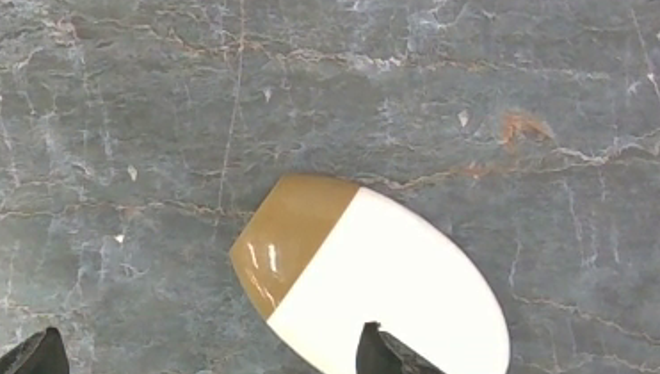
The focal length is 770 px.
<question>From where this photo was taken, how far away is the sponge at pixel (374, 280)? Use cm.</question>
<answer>Approximately 25.4 cm.</answer>
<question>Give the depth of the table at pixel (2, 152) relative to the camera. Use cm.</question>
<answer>I'd say 27.0 cm.</answer>
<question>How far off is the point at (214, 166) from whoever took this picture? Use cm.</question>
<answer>It's roughly 28.0 cm from the lens.</answer>
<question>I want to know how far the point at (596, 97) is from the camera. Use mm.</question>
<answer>Roughly 306 mm.</answer>
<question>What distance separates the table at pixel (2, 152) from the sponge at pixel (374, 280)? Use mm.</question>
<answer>Best guess: 141 mm.</answer>
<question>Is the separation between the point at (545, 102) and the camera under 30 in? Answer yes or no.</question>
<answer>Yes</answer>
